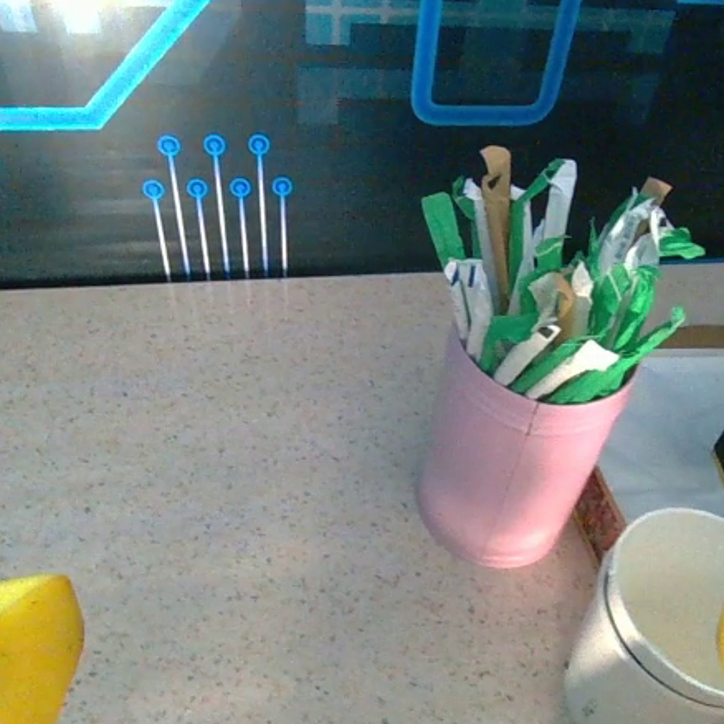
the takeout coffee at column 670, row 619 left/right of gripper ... right
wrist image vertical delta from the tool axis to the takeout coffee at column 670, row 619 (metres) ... 0.201 down
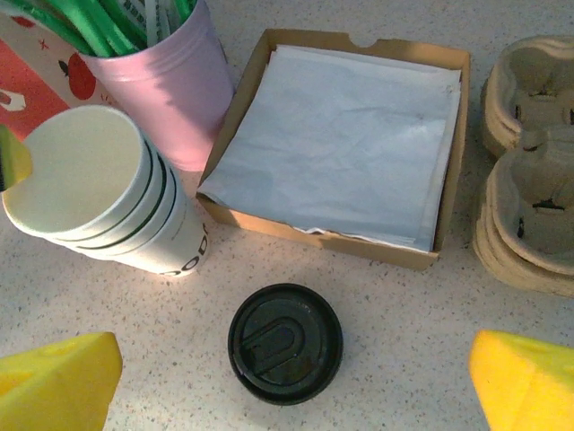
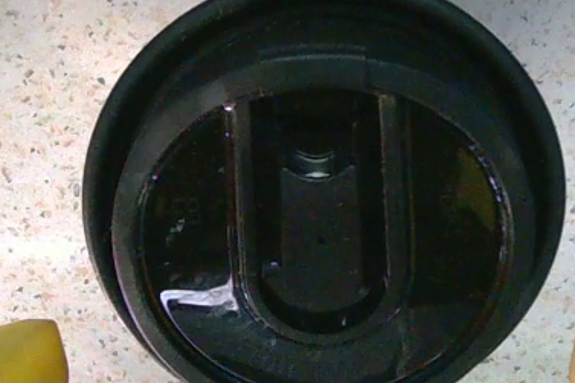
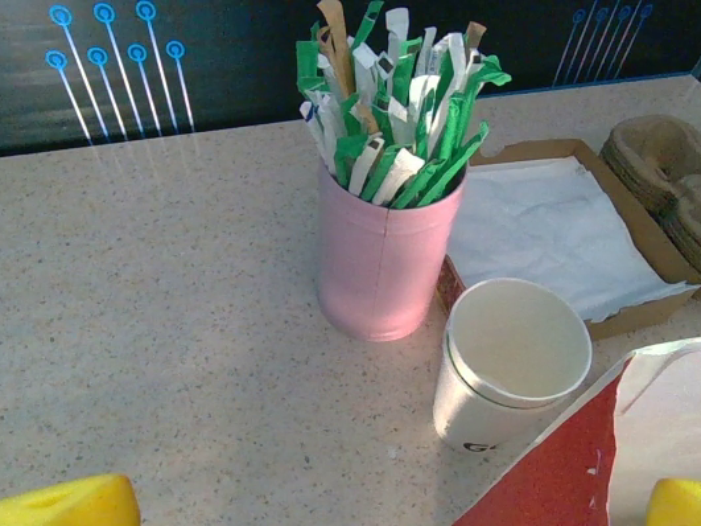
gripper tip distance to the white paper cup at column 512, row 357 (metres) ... 0.299
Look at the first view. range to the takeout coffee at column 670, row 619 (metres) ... 0.346
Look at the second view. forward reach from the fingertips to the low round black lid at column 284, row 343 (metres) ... 0.125
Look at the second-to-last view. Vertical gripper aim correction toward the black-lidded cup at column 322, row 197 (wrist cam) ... up
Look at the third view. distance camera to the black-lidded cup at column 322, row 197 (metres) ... 0.096
